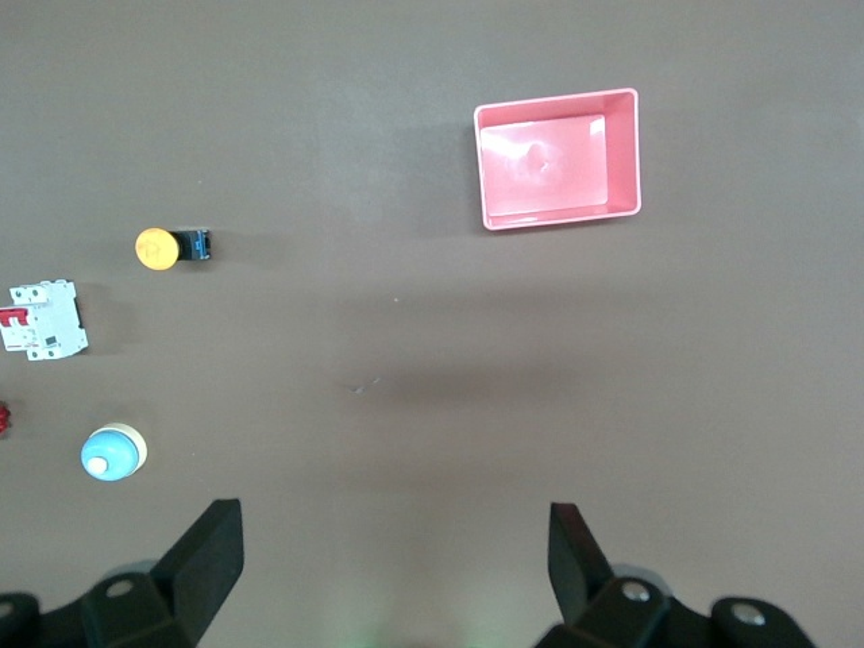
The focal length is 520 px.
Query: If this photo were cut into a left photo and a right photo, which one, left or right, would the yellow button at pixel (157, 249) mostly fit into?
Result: left
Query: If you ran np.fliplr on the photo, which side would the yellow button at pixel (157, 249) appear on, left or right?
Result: right
